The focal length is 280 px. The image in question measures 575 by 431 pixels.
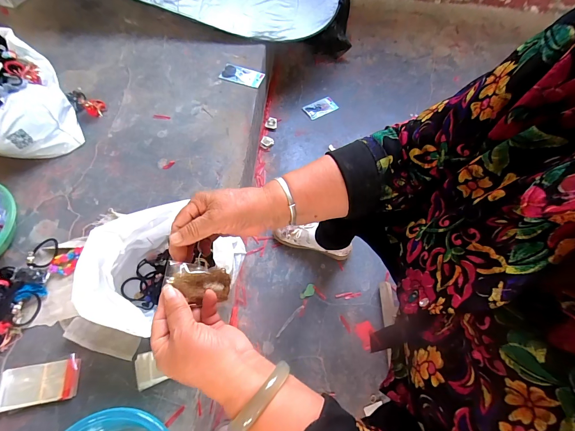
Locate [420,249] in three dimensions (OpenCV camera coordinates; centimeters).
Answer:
(14.5, 3.7, 30.8)

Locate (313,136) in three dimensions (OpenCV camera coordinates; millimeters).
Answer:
(102, -303, 1087)

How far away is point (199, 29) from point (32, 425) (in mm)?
1210

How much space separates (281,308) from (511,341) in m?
0.647

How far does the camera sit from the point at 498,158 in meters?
0.223

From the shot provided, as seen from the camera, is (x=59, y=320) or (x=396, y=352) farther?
(x=59, y=320)

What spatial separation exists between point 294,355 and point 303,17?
116.7cm

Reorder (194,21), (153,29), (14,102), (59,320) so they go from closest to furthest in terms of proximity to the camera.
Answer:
(59,320) → (14,102) → (194,21) → (153,29)

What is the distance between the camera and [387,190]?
14.32 inches

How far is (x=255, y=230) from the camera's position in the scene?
13.54 inches

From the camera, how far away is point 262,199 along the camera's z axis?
0.318 metres

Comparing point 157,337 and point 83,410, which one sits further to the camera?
point 83,410

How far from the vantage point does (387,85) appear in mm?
1227

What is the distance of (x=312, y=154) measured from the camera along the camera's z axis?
3.451ft

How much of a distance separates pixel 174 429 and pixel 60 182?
639 mm

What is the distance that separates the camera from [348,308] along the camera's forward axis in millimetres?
795

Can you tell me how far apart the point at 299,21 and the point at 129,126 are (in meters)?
0.728

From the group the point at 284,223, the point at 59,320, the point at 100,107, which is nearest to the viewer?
the point at 284,223

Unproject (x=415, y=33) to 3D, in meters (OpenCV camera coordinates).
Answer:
(0.631, -0.900, 1.392)

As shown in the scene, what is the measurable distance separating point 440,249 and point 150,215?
482 mm

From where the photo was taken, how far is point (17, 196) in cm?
68.8

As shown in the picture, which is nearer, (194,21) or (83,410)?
(83,410)

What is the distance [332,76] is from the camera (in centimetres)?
125.7
